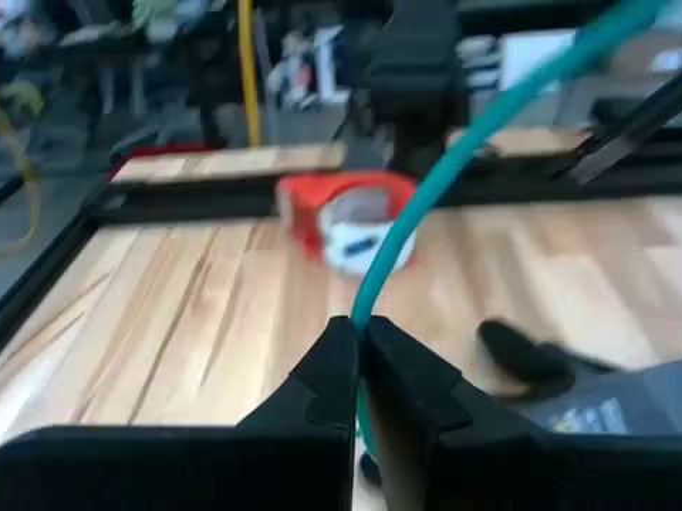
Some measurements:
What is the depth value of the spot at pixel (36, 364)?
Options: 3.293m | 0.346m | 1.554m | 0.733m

0.346m

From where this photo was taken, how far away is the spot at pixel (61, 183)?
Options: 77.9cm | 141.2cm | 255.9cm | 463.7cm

255.9cm

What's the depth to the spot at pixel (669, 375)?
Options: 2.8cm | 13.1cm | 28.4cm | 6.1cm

28.4cm

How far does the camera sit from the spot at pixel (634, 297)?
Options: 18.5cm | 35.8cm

35.8cm

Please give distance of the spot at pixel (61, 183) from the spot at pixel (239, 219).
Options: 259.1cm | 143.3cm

259.1cm

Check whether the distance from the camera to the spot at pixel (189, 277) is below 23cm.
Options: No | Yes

No

